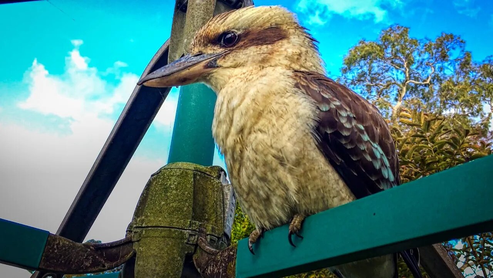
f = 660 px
Do you know how wide the mossy metal cylinder seen at [176, 217] is in mm? Number only.
112
The mossy metal cylinder seen at [176, 217] is how far from the camera in mm? Number only.
744
Now find how far the rusted metal clamp seen at [83, 255] is from the mossy metal cylinder seen at [176, 217]. Measure in mm. Number only.
110
